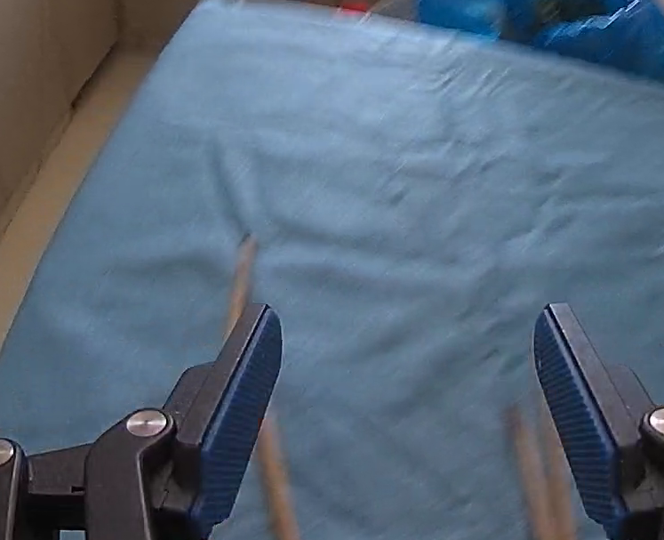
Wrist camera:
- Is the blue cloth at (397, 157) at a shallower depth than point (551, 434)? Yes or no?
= No.
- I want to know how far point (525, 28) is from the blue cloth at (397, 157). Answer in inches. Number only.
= 20.9
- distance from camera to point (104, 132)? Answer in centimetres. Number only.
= 145.2
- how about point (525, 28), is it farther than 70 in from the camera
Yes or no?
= No.
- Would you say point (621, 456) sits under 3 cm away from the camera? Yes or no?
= No.
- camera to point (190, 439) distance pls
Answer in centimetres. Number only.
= 8.1
